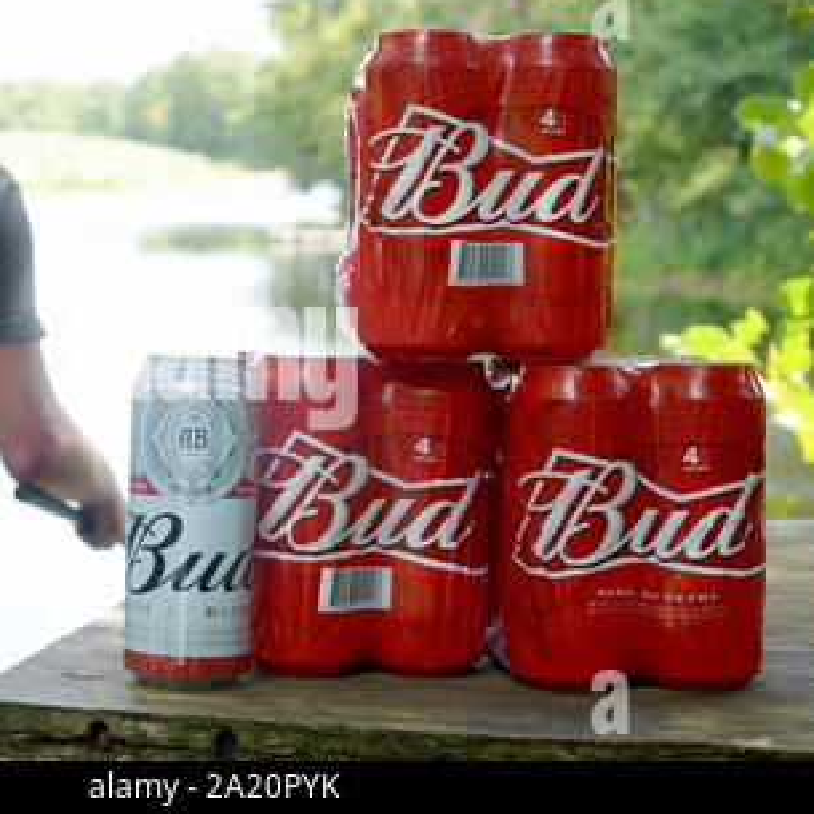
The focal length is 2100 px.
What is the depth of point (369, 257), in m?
1.127
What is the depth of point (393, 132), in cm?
111.2
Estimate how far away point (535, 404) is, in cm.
108.7
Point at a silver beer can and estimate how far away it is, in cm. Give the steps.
Location: (190, 524)
Endpoints: (188, 687), (193, 358)
Apparent span = sqrt((193 - 188)**2 + (687 - 358)**2) = 329 px
Real span ~ 16.8 cm
Distance from the camera = focal length * real span / apparent span = 2100 * 16.8 / 329 = 107.2 cm
